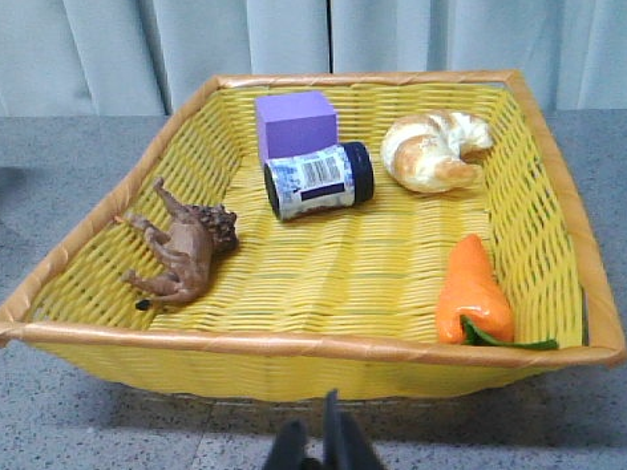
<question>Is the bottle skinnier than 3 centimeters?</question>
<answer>no</answer>
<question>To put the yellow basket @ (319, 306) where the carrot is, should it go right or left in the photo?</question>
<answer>right</answer>
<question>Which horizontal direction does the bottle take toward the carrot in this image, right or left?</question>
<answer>right</answer>
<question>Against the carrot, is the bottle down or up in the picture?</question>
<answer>up</answer>
